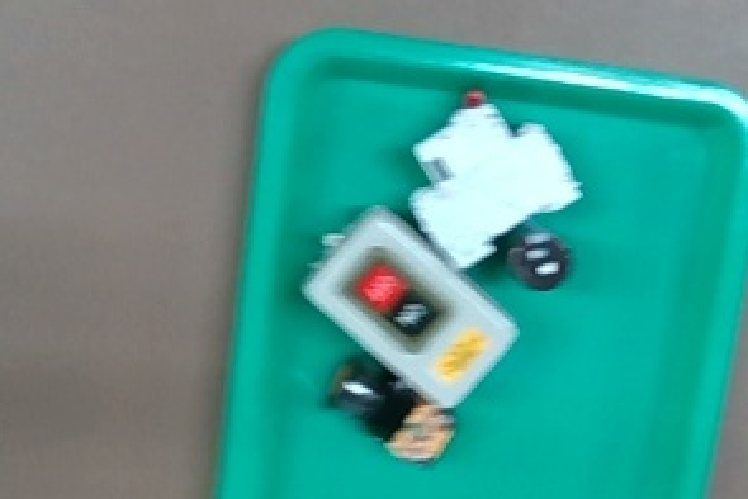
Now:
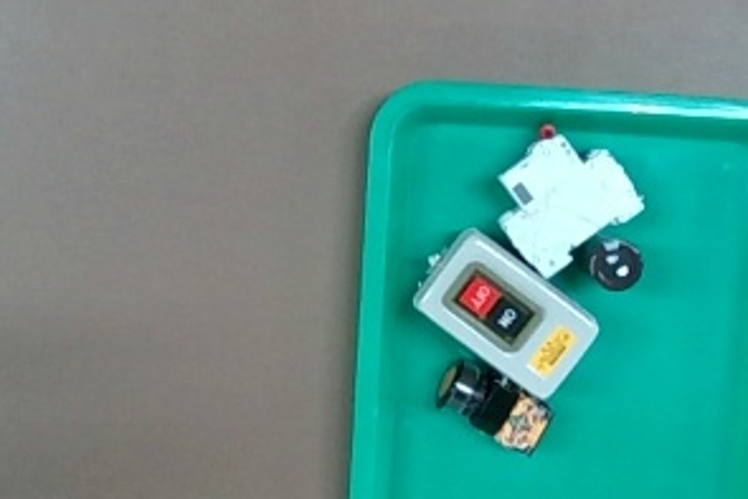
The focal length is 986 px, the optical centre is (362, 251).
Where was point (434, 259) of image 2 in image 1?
[332, 239]
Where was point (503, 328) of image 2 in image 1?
[405, 325]
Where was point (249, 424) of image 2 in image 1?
[108, 412]
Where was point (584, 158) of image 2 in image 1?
[515, 133]
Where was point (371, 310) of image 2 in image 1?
[255, 291]
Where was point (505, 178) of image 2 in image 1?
[422, 150]
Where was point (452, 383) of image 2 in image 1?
[342, 383]
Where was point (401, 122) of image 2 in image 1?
[306, 75]
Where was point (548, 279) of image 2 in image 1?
[463, 272]
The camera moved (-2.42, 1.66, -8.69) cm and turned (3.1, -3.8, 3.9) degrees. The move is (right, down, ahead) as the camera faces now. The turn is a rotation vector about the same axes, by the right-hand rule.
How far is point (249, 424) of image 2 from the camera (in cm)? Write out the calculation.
Same point in image 1: (108, 412)
Lens distortion: small
Corrected for the turn = (108, 412) rotated by (-3.1, 3.8, -3.9) degrees = (188, 479)
Shift in x = 188 - 249 = -61 px
Pixels from centre = 188 - 362 = -174 px
Depth = (focal length * move right - pixels from centre * move ahead) / shift = (986 * (-2.42) - (-174) * (-8.69)) / (-61) = (-2386.12 - 1512.06) / (-61) = -3898.18 / (-61) = 63.9 cm
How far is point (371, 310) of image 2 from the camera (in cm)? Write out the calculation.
Same point in image 1: (255, 291)
Lens distortion: small
Corrected for the turn = (255, 291) rotated by (-3.1, 3.8, -3.9) degrees = (325, 349)
Shift in x = 325 - 371 = -46 px
Pixels from centre = 325 - 362 = -37 px
Depth = (focal length * move right - pixels from centre * move ahead) / shift = (986 * (-2.42) - (-37) * (-8.69)) / (-46) = (-2386.12 - 321.53) / (-46) = -2707.65 / (-46) = 58.9 cm
